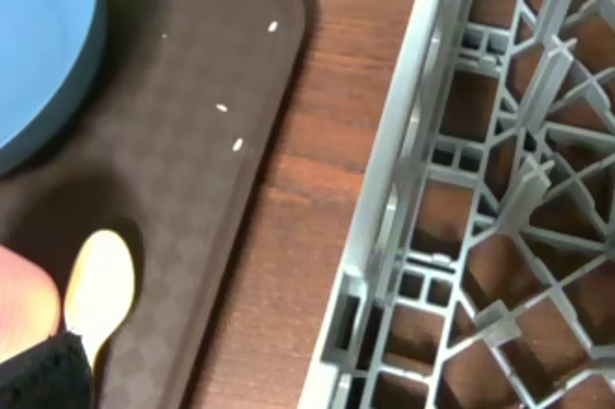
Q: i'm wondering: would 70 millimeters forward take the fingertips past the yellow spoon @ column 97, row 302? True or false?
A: false
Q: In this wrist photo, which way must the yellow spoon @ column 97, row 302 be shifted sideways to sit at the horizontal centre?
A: right
